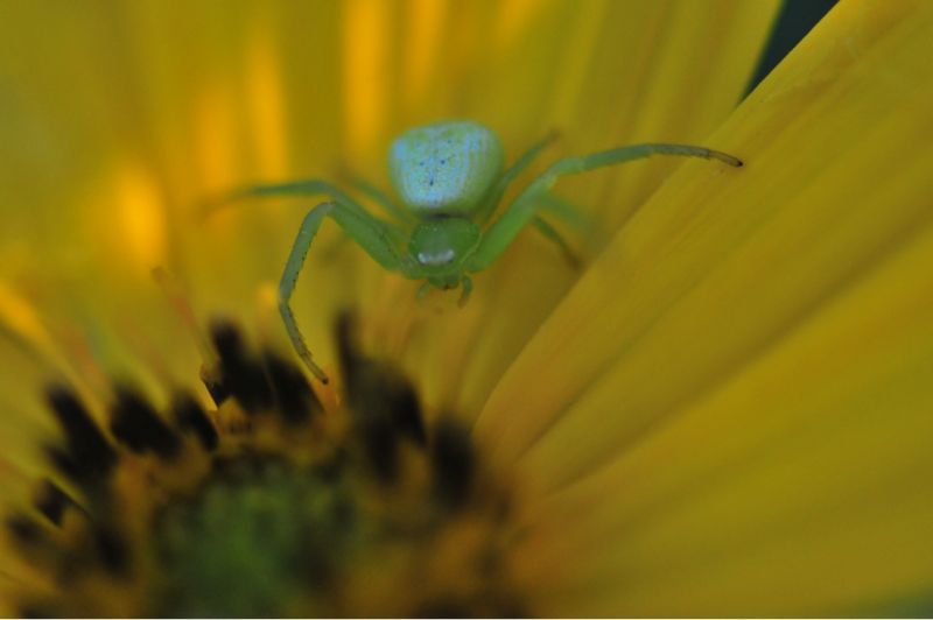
The spider @ (441, 208) is at a depth of 7.1 cm.
